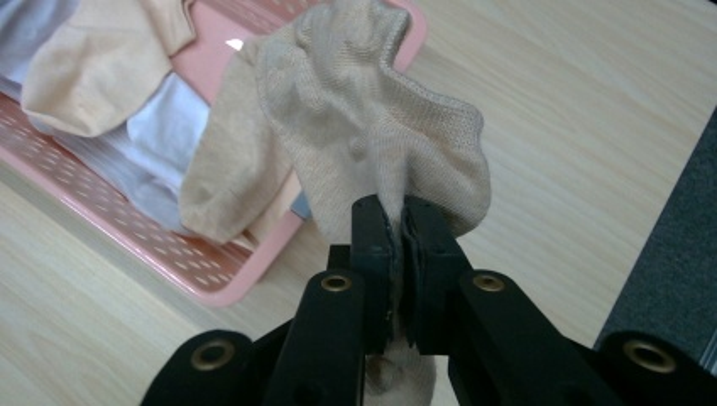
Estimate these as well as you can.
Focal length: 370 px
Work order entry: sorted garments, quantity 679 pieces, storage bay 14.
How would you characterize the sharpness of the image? Slightly soft, with limited fine detail
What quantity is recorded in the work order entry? 679 pieces
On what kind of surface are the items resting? A light wood-grain surface
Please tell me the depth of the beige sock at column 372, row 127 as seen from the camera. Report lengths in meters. Close to 0.113 metres.
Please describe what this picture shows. A black gripper holds a beige sock beside a pink perforated basket containing other socks in light colors.
